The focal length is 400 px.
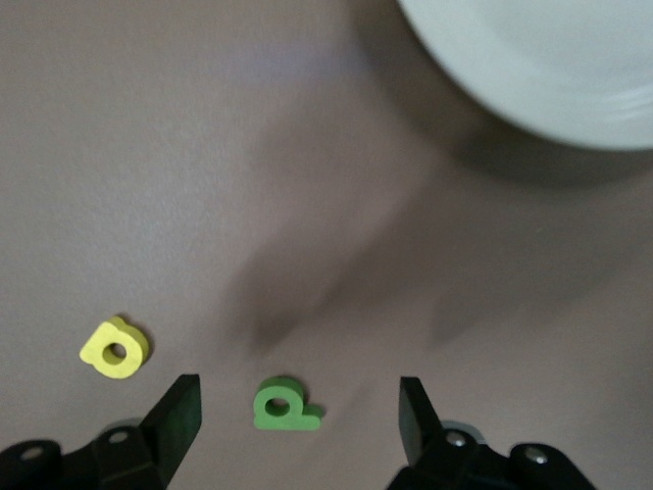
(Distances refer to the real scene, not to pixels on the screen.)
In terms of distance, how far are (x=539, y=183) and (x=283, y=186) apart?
0.370ft

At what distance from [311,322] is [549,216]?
119 mm

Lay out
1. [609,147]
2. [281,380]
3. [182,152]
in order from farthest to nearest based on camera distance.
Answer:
[281,380], [182,152], [609,147]

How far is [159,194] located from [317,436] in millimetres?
141

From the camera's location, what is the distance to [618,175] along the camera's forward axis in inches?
6.83

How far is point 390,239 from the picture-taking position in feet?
0.585

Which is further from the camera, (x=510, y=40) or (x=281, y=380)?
(x=281, y=380)

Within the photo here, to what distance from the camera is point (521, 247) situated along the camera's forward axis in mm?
180

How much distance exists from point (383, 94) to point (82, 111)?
0.125 meters

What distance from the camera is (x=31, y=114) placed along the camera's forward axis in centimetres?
16.3

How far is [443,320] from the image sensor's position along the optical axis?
0.618 feet

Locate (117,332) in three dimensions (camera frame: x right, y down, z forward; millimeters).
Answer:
(-96, 39, 178)

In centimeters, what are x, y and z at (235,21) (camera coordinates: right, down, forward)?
(-3.7, -9.0, 15.6)

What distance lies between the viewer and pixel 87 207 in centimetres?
17.2

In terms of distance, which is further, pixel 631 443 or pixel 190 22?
pixel 631 443

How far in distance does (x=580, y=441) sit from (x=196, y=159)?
0.239 metres

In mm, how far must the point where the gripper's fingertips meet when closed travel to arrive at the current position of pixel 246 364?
40

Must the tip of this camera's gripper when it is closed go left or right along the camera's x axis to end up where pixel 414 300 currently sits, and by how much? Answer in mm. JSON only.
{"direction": "right", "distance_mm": 51}

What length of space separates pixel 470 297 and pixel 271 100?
0.414 ft

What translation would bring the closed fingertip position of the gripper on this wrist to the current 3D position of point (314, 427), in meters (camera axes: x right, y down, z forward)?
(0.004, 0.030, 0.031)

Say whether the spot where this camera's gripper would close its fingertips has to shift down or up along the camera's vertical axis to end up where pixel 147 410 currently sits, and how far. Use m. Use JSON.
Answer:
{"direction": "down", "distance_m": 0.022}

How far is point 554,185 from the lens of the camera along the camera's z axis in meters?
0.174

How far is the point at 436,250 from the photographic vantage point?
0.591ft

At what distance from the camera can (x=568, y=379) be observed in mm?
198

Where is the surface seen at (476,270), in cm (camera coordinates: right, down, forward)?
(6.9, 1.1, 18.3)

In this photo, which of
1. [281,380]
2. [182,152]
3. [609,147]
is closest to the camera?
[609,147]
